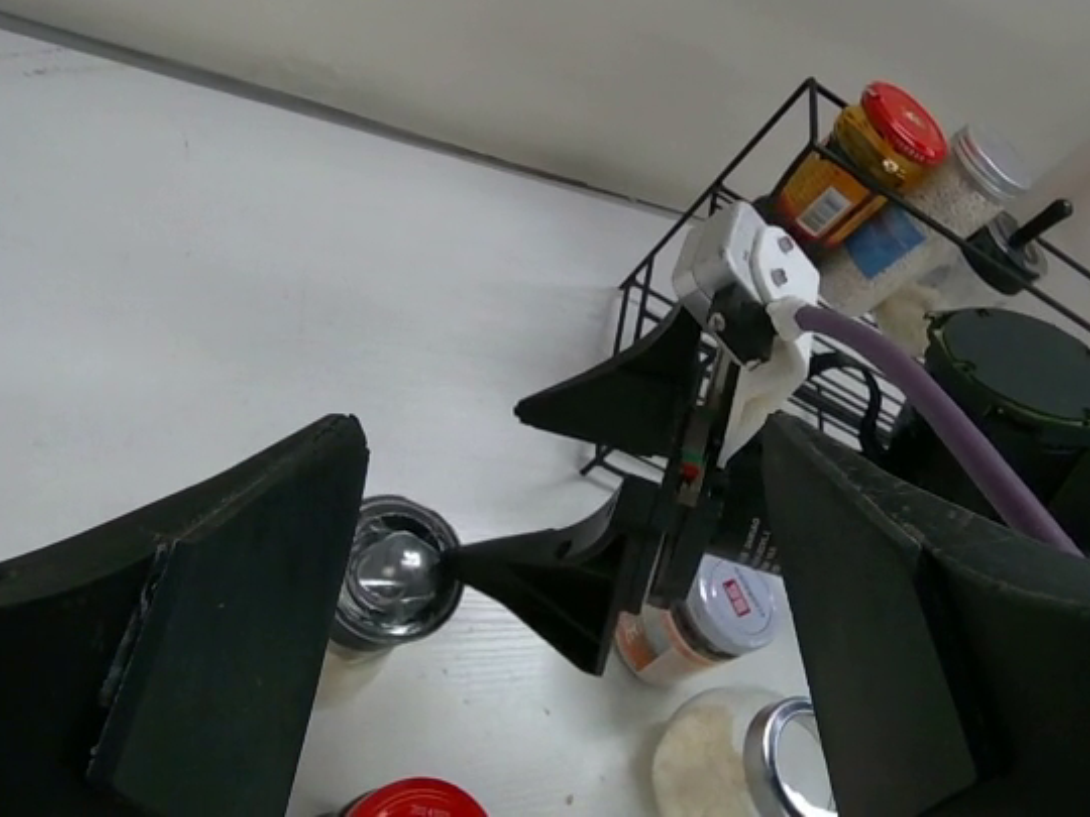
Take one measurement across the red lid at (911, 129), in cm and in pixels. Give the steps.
Physical size ≈ 6.5 cm
Opposite edges: (867, 86), (942, 160)
Size in pixels = √((942 − 867)² + (160 − 86)²) = 105 px
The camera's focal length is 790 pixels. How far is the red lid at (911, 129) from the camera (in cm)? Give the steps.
Depth = focal length × physical size ÷ size in pixels = 790 × 6.5 ÷ 105 = 48.9 cm
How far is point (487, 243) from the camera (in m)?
0.637
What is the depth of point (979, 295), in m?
0.549
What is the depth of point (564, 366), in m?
0.607
